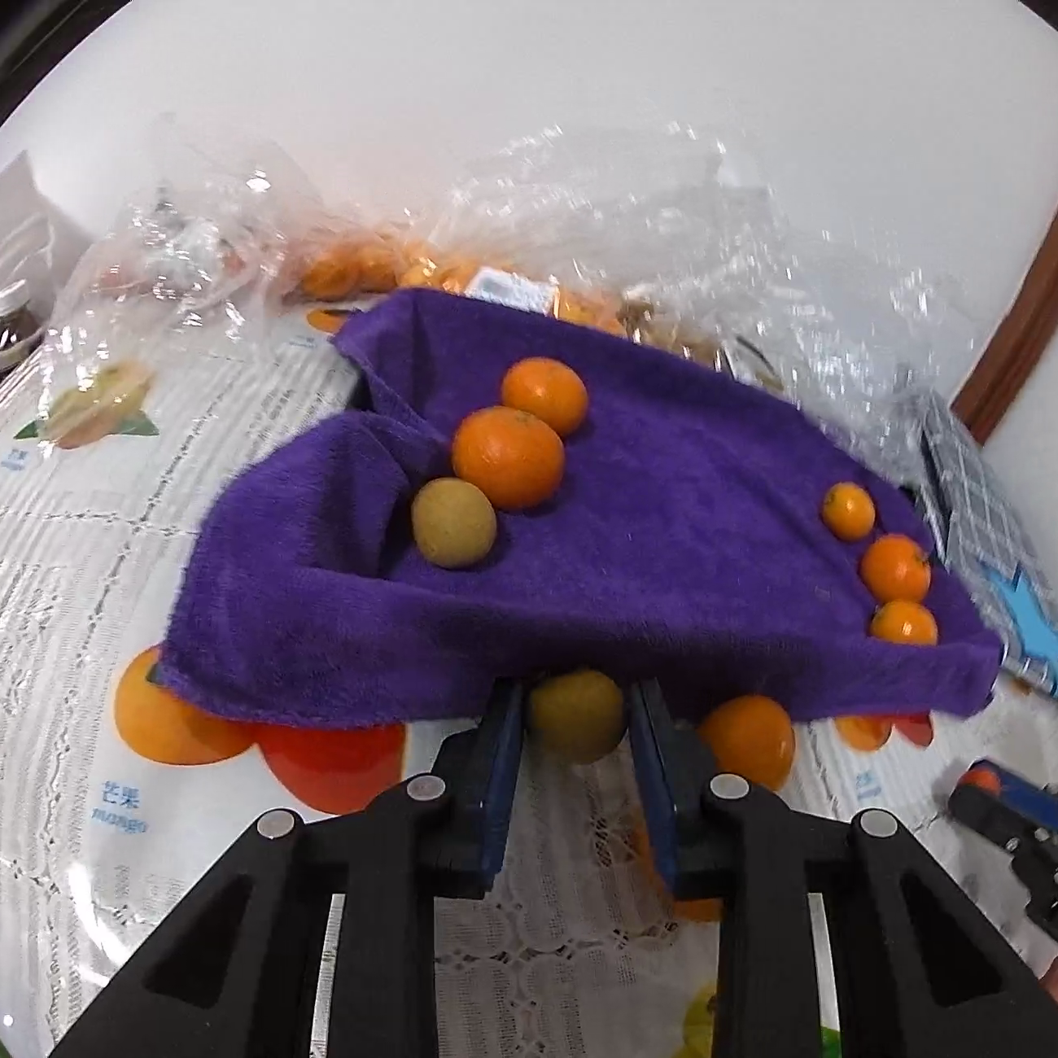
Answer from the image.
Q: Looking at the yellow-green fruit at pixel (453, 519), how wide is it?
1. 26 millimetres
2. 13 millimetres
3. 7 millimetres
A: 1. 26 millimetres
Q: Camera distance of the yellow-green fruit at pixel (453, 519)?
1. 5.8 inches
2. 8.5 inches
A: 1. 5.8 inches
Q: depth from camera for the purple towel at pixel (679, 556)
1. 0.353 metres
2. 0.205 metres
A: 2. 0.205 metres
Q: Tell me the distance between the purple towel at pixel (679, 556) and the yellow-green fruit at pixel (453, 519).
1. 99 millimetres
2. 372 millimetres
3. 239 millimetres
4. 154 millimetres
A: 1. 99 millimetres
